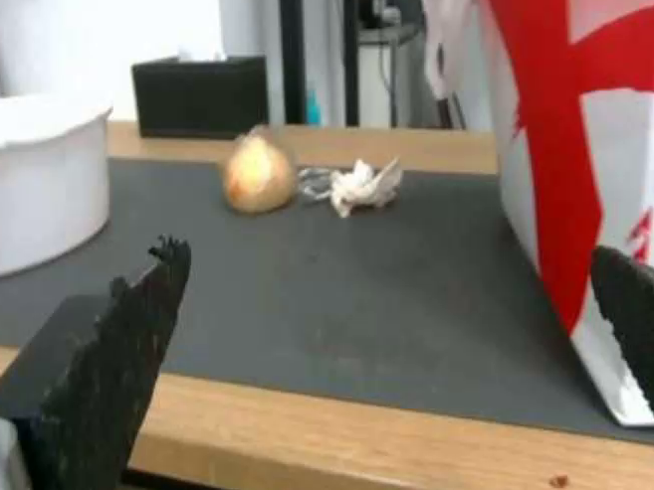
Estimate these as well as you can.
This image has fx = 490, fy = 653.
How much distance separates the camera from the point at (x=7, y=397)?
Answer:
7.6 cm.
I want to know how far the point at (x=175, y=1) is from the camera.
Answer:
95.3 cm.
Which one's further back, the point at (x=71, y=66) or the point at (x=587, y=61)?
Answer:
The point at (x=71, y=66).
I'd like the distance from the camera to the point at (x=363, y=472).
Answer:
26.2 cm.
